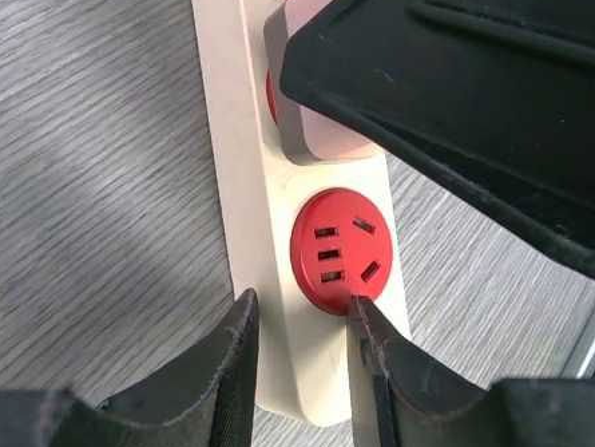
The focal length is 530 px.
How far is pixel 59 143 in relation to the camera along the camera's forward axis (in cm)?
14.0

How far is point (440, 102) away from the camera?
8.9cm

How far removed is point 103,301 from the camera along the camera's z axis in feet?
0.467

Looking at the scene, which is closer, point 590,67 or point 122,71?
point 590,67

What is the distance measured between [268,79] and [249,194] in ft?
0.102

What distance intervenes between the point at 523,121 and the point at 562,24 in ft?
0.046

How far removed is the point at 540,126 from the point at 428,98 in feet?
0.068

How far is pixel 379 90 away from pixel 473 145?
0.89 inches

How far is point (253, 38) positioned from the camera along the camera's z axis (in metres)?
0.141

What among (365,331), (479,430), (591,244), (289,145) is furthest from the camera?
(289,145)

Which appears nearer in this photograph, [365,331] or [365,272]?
[365,331]

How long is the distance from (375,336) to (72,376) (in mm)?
81

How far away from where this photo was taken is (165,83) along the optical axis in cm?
15.8

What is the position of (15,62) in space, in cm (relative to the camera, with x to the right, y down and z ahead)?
(-7.1, -4.1, 13.7)

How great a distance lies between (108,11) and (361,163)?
84mm

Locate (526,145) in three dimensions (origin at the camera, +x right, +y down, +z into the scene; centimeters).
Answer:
(3.5, -1.2, 7.9)

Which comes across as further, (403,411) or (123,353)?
(123,353)

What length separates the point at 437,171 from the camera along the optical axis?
88mm

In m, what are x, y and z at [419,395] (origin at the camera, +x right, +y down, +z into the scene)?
(0.018, 0.026, 0.077)

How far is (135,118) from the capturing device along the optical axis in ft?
0.499

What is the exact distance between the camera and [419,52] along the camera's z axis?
0.091 meters

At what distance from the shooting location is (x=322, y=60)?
0.353ft

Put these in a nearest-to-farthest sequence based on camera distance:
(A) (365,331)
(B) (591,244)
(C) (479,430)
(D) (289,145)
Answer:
(C) (479,430)
(B) (591,244)
(A) (365,331)
(D) (289,145)
